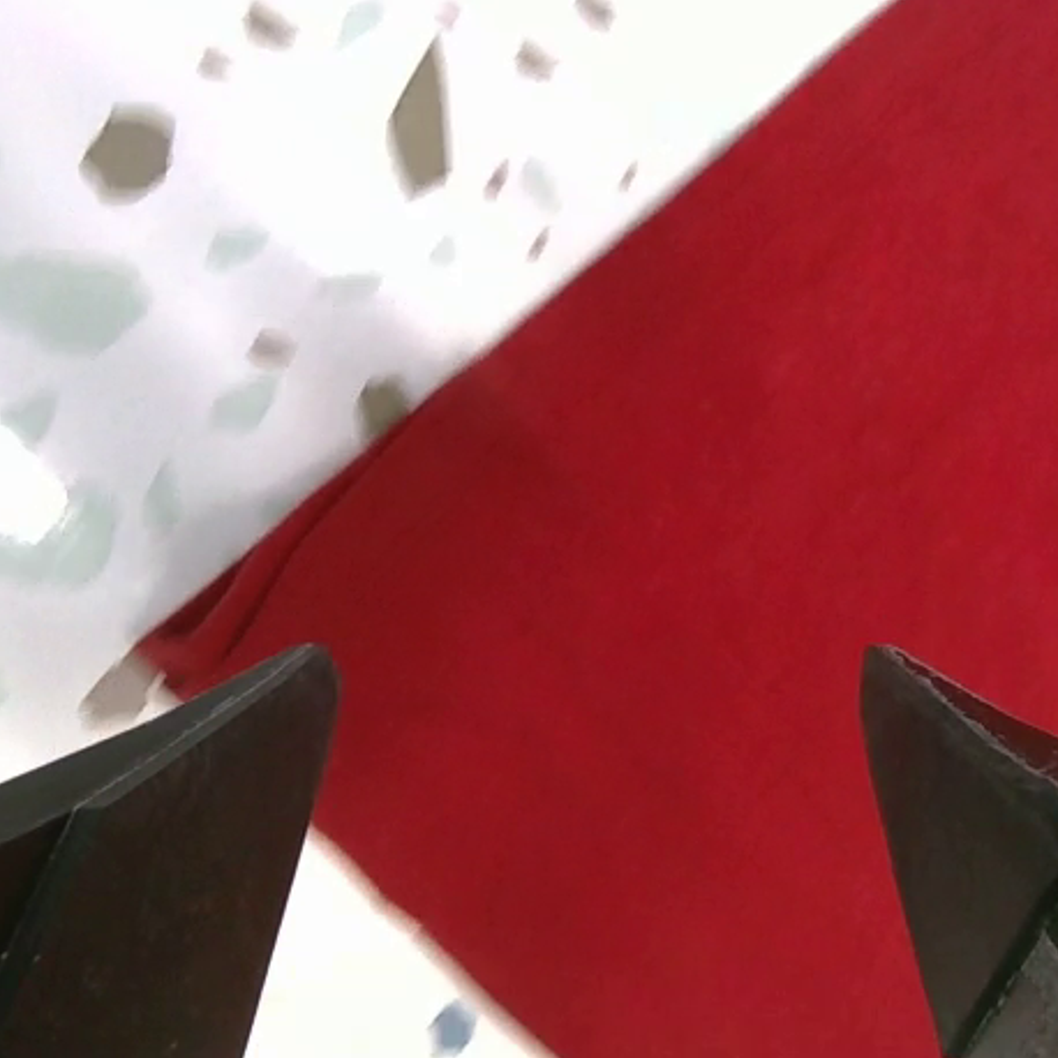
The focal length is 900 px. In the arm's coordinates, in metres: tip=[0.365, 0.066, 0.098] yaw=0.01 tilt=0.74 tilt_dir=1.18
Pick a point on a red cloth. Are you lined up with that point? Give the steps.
Red cloth: pixel (980, 375)
Going straight down, the gripper lands at: (491, 556)
Gap right in the picture ≈ 0.147 m
Gap up in the picture ≈ 0.045 m
Picture right, in the arm's axes = (cos(yaw), sin(yaw)) = (cos(0.01), sin(0.01)) = (1.000, 0.010)
Picture up, in the arm's axes = (-sin(yaw), cos(yaw)) = (-0.010, 1.000)
Move = gap right × picture right + gap up × picture up = 0.147 × (1.000, 0.010) + 0.045 × (-0.010, 1.000) = (0.147, 0.046) m
Goal = tip + move = (0.365, 0.066) + (0.147, 0.046) = (0.512, 0.112) m
Distance to move = √(0.147² + 0.046²) = 0.154 m
Lined up (within 0.02 m)? 0.154 ≥ 0.02, so no
